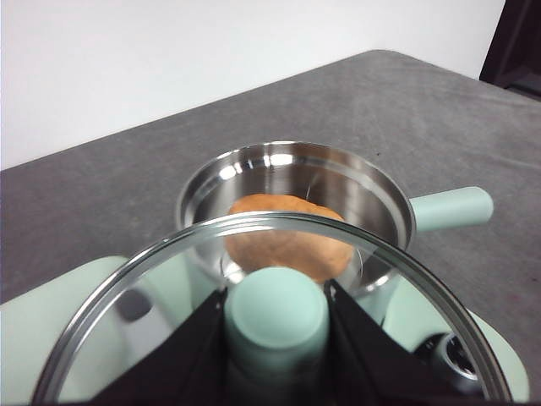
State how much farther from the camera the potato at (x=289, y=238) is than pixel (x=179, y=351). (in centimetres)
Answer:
11.8 centimeters
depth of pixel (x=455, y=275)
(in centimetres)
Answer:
39.4 centimeters
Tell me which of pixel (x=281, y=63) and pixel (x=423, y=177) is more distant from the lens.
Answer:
Pixel (x=281, y=63)
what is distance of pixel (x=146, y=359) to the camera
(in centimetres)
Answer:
7.9 centimeters
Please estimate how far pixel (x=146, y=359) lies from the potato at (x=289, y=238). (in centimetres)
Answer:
12.6 centimeters
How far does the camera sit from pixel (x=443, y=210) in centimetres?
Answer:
29.5 centimeters
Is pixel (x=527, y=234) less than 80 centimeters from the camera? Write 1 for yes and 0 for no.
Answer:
1
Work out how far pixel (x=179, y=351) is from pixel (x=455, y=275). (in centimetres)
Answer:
37.5 centimeters
